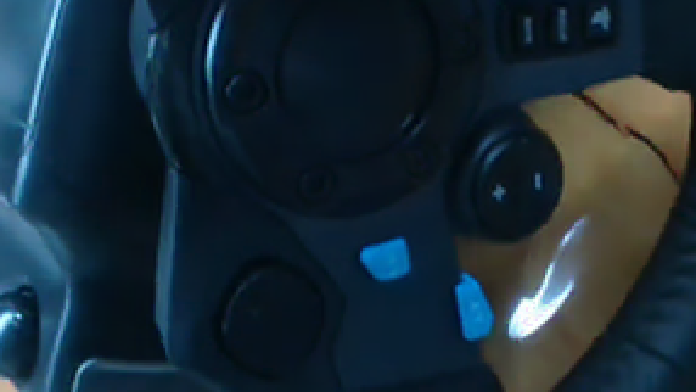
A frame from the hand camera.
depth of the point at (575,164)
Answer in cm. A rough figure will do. 38 centimetres
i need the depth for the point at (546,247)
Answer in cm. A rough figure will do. 38 centimetres
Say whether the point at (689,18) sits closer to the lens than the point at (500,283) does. yep
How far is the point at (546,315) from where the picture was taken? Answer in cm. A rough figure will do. 38 centimetres
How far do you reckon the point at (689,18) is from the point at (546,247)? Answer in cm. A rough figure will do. 15 centimetres
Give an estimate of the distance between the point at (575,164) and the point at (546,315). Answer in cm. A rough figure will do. 5 centimetres
